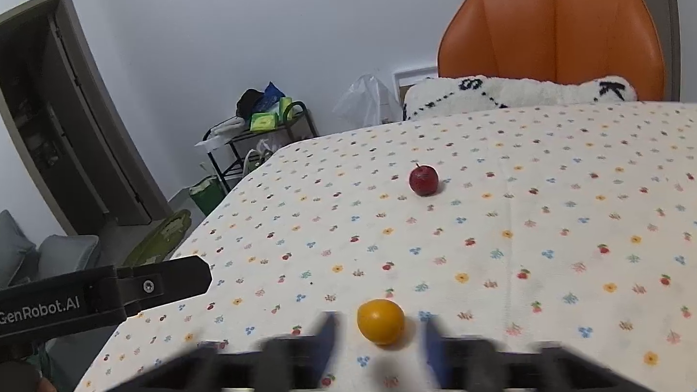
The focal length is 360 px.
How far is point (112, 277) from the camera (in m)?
0.108
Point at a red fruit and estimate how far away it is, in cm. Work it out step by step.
Position in the image: (423, 180)
Edge pixels: (423, 165), (423, 196)
Span in pixels = 196 − 165 = 31 px
Actual span ≈ 2.4 cm
Depth = focal length × actual span / span in pixels = 360 × 2.4 / 31 = 27.9 cm
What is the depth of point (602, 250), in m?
0.189
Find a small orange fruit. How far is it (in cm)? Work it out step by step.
Position in the image: (380, 318)
Edge pixels: (357, 322), (404, 322)
Span in pixels = 404 − 357 = 47 px
Actual span ≈ 2.4 cm
Depth = focal length × actual span / span in pixels = 360 × 2.4 / 47 = 18.4 cm
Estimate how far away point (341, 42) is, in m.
1.515
